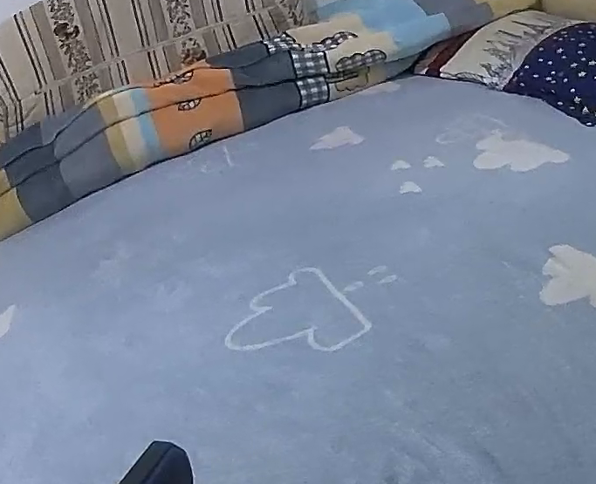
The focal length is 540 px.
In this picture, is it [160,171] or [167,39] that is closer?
[160,171]

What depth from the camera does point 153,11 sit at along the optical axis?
3.681ft

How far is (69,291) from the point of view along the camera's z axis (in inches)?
25.31

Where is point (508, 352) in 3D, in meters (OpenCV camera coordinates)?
(0.147, 0.078, 0.352)

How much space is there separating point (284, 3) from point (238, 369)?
96.1cm

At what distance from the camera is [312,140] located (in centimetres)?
87.4

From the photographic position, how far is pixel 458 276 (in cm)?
44.7

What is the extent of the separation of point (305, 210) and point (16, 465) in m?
0.426

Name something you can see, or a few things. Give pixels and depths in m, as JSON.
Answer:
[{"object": "bed", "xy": [334, 277], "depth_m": 0.499}]

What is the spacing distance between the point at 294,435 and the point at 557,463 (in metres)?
0.173

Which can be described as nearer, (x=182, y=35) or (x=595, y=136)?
(x=595, y=136)

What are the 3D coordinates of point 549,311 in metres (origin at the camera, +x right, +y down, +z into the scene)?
(0.191, 0.052, 0.376)

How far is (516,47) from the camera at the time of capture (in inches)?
35.96

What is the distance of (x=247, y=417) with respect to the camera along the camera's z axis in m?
0.373

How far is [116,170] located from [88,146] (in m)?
0.073

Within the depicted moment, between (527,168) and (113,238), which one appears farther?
(113,238)

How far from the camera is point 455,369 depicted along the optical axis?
354 mm

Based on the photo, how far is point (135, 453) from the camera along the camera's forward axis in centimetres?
36.9
